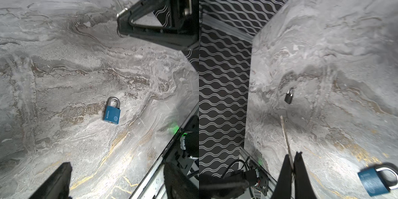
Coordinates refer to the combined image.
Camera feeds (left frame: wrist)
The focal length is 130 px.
gripper axis vs the blue padlock at [112, 113]: inside 5 cm?
no
Advance the TCP 36 cm along its approach direction: would it remain short of the blue padlock at [112, 113]?
no
